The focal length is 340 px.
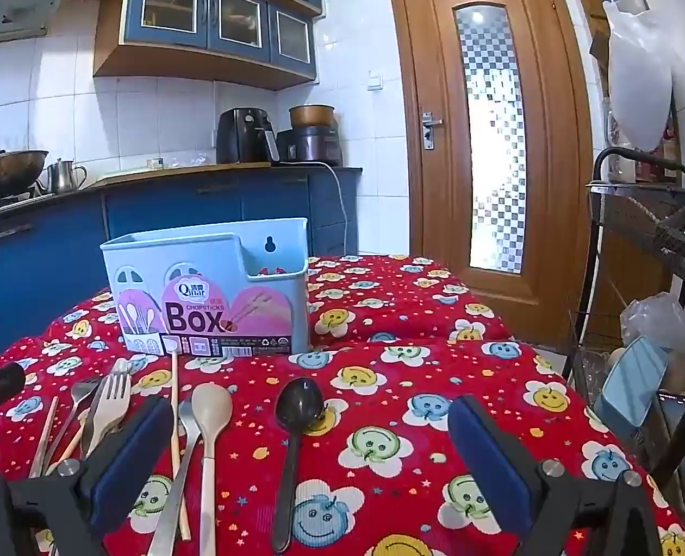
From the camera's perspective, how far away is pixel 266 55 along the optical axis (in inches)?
49.98

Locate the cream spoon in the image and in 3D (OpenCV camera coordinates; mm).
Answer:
(209,474), at (-65, 98, 136)

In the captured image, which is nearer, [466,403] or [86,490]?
[86,490]

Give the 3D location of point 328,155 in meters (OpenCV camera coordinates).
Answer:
(-0.057, -0.589, 1.528)

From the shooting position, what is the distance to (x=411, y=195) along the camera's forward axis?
5.069 feet

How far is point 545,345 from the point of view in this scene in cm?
136.1

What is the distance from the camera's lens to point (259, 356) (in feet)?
0.879

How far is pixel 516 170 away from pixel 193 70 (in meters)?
1.477

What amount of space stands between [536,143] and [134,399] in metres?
1.546

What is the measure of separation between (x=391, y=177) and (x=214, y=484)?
1594mm

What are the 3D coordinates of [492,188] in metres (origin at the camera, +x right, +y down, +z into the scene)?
(0.673, -0.405, 1.344)

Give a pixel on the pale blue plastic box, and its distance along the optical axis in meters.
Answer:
(211,283), 0.251 meters

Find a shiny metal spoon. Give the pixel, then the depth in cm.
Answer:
(172,500), 12.0 cm

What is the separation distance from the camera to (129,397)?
190 mm

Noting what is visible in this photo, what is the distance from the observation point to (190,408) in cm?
19.4

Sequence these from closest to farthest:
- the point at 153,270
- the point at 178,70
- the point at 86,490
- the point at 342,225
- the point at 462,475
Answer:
the point at 86,490 → the point at 462,475 → the point at 153,270 → the point at 178,70 → the point at 342,225

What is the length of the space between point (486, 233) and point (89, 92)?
70.99 inches

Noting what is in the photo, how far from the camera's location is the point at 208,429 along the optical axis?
0.169 meters

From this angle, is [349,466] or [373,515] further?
[349,466]

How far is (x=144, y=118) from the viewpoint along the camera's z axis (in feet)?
3.698

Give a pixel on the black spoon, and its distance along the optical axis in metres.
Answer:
(294,446), 0.159 metres
